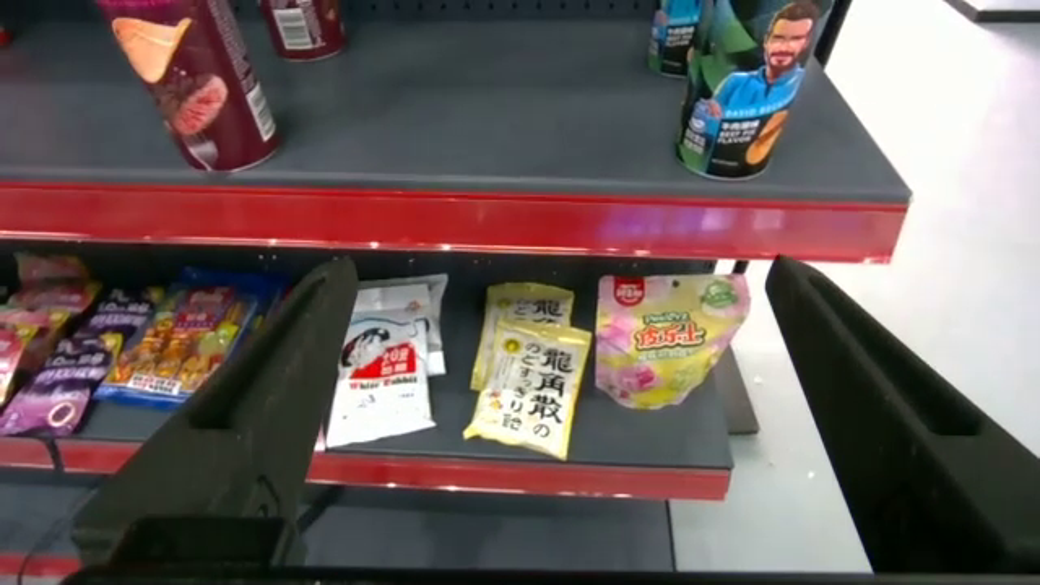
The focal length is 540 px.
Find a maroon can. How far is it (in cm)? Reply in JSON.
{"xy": [304, 23], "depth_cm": 48.2}
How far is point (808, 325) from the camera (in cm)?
11.2
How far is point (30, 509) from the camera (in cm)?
101.4
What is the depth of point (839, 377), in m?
0.101
